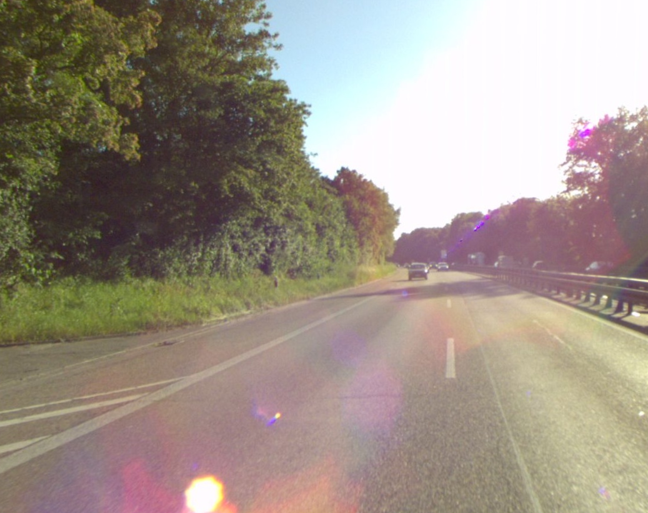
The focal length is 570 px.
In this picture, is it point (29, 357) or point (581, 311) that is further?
point (581, 311)

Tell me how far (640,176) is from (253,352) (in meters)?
58.6

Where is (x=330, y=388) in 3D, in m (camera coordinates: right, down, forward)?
(0.17, 1.83, 7.99)

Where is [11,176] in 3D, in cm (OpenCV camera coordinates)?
(-814, -215, 1747)

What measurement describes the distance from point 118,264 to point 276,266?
16.2 meters

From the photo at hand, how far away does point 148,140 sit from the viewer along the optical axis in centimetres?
2358

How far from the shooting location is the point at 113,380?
32.6ft

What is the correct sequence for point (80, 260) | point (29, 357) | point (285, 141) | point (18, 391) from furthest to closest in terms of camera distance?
point (285, 141) > point (80, 260) > point (29, 357) > point (18, 391)

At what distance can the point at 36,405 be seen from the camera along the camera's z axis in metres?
8.40

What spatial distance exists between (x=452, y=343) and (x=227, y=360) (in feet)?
14.4

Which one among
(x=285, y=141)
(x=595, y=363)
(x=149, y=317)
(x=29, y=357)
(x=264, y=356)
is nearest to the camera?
(x=595, y=363)

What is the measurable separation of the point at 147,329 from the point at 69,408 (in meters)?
7.36

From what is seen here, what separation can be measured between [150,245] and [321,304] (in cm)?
690

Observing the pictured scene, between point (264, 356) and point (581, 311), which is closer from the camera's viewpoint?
point (264, 356)

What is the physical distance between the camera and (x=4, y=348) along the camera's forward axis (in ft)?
41.7

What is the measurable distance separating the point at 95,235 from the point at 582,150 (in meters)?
53.7

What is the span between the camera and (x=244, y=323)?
18681 mm

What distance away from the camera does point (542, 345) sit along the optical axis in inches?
406

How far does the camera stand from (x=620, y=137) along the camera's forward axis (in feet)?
180

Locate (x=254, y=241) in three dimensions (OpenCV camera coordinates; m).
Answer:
(-3.32, -0.80, 31.98)

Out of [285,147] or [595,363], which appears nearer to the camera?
[595,363]

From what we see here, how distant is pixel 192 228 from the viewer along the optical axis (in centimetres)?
2326

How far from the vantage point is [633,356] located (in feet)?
27.9
